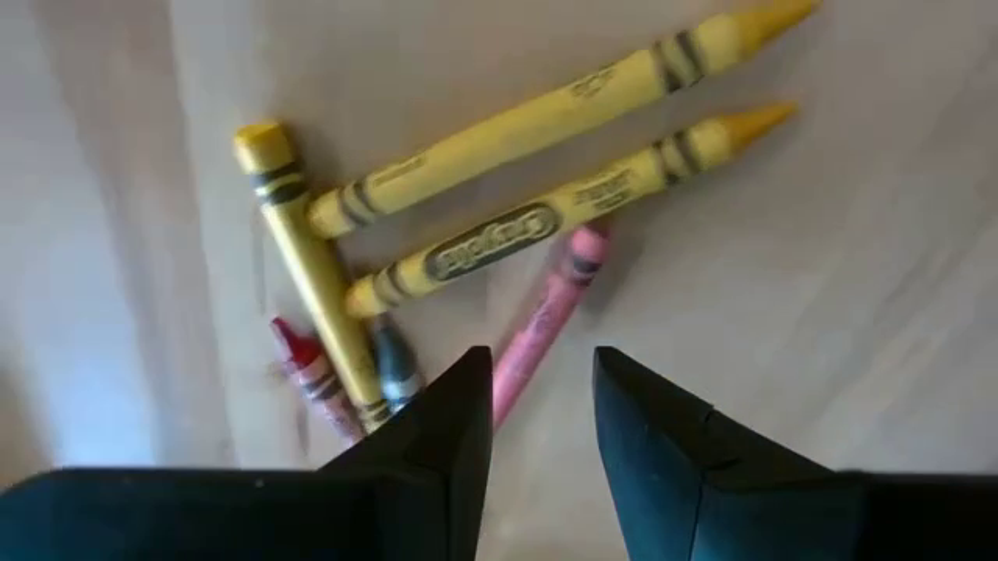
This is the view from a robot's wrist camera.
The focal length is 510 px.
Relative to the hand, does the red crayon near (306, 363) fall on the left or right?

Left, judging by the image.

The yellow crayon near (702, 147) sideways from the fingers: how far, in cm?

Just about 2.5 centimetres to the right.

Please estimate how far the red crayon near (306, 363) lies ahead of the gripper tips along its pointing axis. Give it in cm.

It's 0.9 centimetres.

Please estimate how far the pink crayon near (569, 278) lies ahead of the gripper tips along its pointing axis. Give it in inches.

0.2 inches in the pointing direction.

